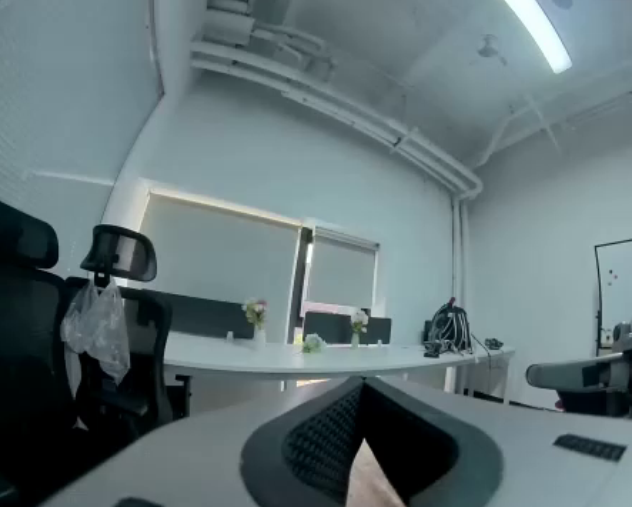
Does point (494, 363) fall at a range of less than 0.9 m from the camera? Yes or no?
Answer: no
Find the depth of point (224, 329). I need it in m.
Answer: roughly 1.4 m
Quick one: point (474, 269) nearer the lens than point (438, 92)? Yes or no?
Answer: no
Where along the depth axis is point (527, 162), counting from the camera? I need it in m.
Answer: roughly 1.8 m
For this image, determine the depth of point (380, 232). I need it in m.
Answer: roughly 2.0 m
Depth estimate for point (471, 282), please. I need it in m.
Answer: roughly 2.2 m
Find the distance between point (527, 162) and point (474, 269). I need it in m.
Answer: roughly 1.5 m
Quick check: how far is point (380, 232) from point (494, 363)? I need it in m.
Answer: roughly 2.0 m
